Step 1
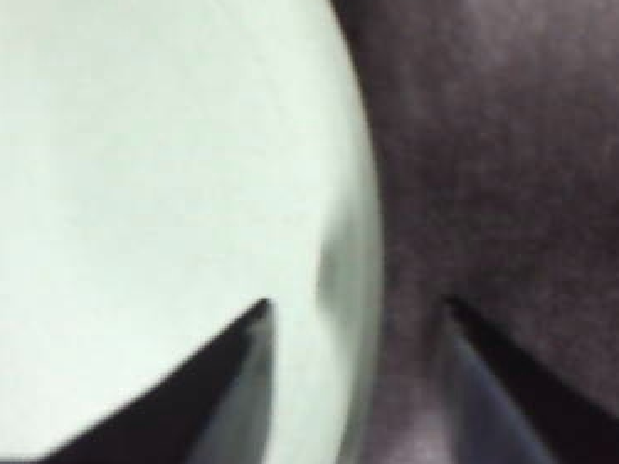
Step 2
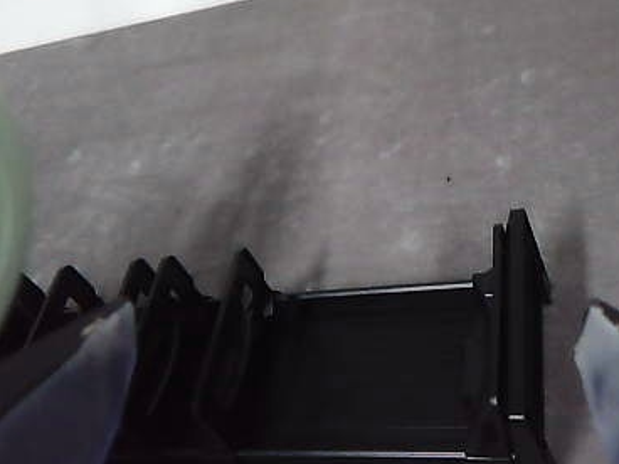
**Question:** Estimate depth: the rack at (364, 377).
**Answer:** 18 inches

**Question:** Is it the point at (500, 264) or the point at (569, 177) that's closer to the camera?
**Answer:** the point at (500, 264)

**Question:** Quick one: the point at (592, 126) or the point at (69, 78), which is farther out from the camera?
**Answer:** the point at (69, 78)

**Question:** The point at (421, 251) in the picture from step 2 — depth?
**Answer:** 20 inches

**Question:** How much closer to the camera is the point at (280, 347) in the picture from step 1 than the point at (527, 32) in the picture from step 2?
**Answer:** 18 inches

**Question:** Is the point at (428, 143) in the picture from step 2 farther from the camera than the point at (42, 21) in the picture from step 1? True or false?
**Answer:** true

